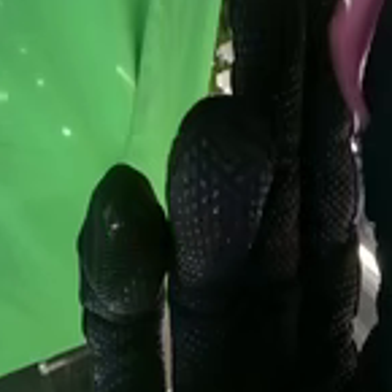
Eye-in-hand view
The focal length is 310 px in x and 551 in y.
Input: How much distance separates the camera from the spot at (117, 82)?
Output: Around 1.19 meters.
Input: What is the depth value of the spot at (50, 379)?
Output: I'd estimate 2.48 meters.
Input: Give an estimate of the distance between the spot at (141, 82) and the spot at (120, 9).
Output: Estimated: 0.17 meters.
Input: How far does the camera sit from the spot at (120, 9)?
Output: I'd estimate 1.13 meters.
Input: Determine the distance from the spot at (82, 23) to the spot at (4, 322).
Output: Approximately 0.71 meters.
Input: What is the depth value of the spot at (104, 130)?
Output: I'd say 1.21 meters.
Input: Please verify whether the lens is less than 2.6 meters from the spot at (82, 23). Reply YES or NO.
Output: YES
